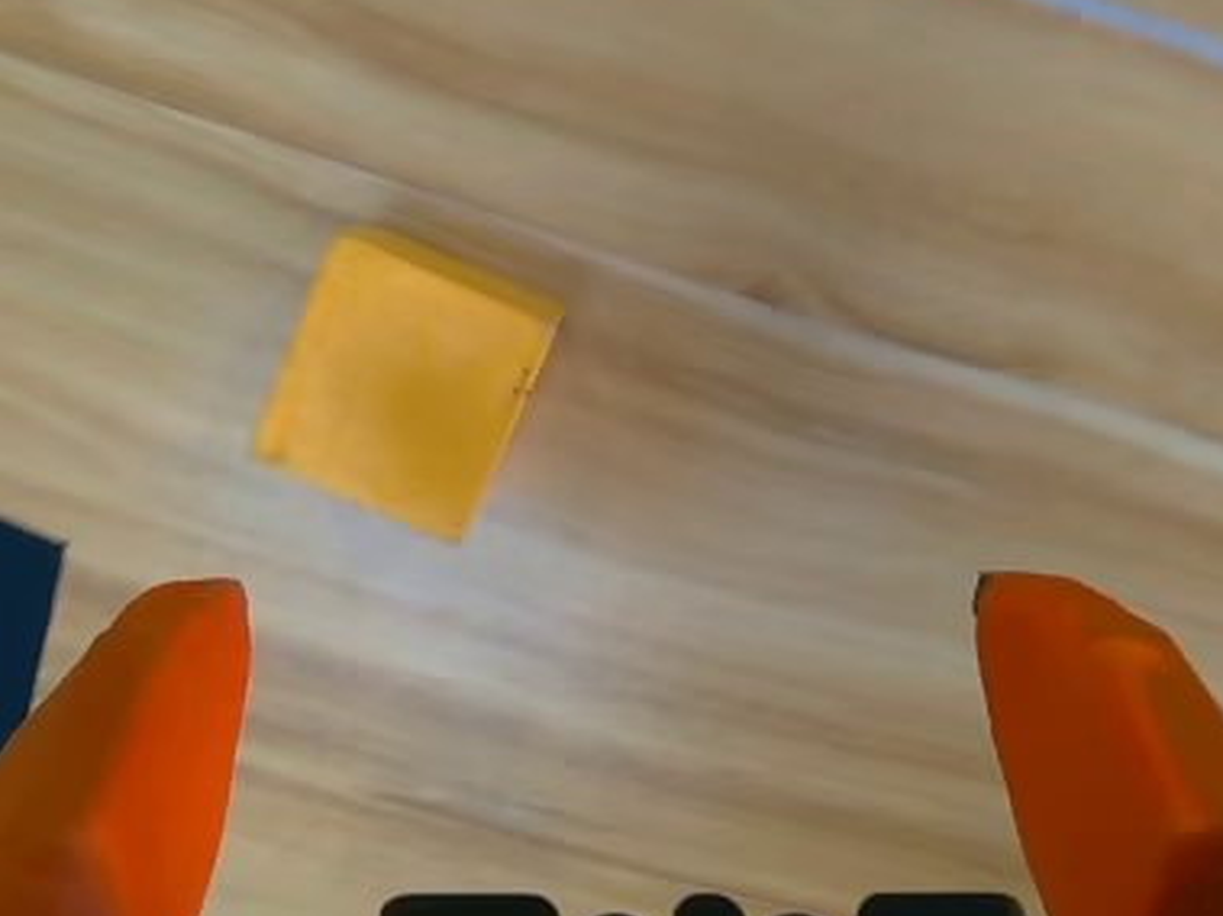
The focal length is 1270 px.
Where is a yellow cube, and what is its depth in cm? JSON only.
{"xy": [417, 346], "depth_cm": 20.4}
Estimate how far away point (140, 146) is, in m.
0.232
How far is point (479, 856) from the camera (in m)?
0.272
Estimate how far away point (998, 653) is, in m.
0.141
